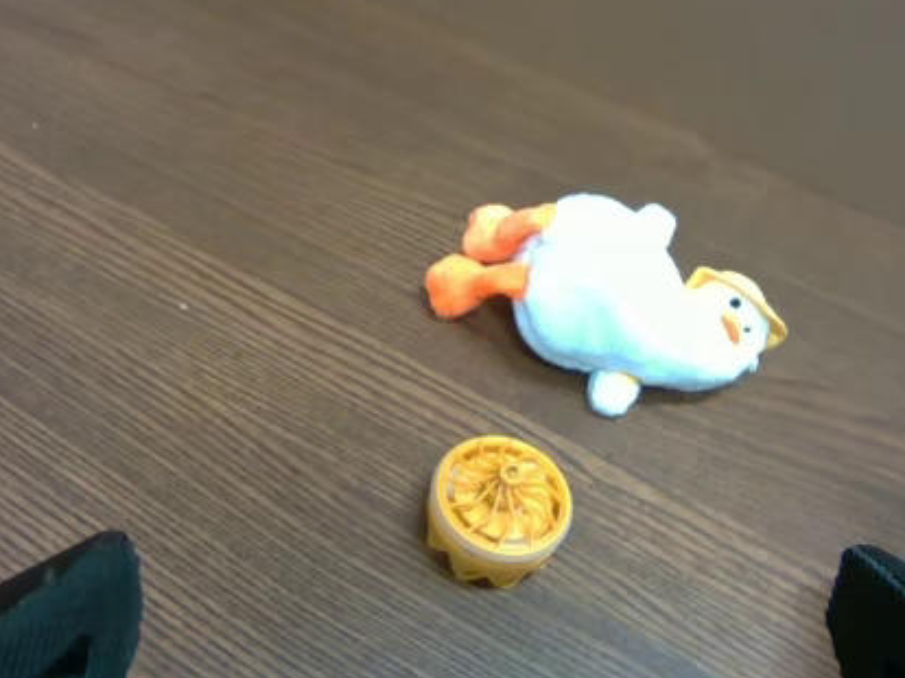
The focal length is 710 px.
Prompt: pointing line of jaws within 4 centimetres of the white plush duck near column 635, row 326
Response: Nope

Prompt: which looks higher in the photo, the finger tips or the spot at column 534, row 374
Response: The spot at column 534, row 374

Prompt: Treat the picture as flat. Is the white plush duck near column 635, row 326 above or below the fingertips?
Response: Above

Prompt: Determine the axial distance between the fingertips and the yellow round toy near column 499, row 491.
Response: 5.0 inches

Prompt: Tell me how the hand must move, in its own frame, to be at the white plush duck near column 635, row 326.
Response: 2.5 inches right, 2.7 inches down and 8.1 inches forward

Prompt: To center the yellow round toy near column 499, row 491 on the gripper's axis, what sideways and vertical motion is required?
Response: 0.2 inches right and 3.7 inches down

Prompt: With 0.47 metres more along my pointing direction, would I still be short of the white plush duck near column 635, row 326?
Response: Nope

